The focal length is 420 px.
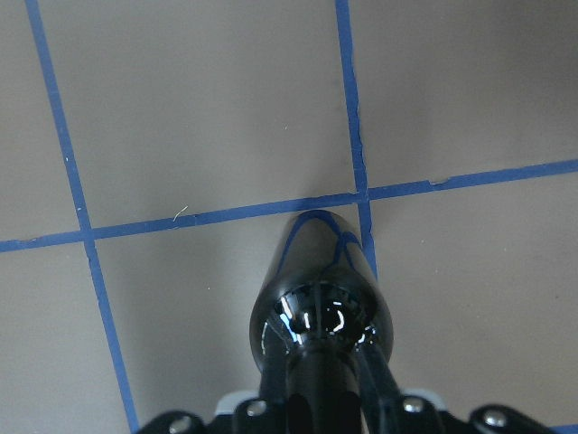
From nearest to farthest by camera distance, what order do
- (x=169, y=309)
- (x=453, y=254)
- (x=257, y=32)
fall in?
(x=257, y=32)
(x=453, y=254)
(x=169, y=309)

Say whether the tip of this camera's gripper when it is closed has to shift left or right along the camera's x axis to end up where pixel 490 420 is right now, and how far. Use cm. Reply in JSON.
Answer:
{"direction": "right", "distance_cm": 3.8}

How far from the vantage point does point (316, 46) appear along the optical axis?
32.4cm

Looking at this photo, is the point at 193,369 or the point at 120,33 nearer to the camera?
the point at 120,33

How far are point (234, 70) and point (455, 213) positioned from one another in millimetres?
214

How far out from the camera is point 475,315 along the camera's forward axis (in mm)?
361

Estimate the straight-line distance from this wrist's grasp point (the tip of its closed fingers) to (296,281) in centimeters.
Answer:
5.0

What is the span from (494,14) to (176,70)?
0.25m

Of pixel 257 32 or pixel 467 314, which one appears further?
pixel 467 314

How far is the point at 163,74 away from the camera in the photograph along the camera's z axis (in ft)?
1.10

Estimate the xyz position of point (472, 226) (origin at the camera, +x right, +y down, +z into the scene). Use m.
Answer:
(0.148, 0.010, 0.345)

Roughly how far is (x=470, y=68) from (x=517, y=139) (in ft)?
0.22

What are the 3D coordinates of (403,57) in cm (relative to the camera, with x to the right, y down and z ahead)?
(8.4, -12.1, 32.2)

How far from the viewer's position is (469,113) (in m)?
0.33

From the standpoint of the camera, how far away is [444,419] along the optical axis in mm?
112

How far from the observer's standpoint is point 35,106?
0.34 metres

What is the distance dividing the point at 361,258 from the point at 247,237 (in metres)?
0.12

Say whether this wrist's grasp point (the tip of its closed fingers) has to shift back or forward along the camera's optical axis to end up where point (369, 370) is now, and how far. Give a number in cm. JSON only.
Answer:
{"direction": "back", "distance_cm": 2.2}

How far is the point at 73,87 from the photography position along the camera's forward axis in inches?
13.39

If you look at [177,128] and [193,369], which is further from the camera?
[193,369]

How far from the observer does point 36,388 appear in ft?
1.31

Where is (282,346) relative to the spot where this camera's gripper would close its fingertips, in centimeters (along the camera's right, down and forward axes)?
(-1.6, 0.0, 3.1)

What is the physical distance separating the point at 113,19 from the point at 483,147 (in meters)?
0.31

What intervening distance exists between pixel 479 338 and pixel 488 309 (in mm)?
28

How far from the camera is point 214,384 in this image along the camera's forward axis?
38.9 cm

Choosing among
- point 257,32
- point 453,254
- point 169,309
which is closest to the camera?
point 257,32

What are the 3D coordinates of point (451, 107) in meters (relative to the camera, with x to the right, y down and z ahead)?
(0.123, -0.084, 0.327)
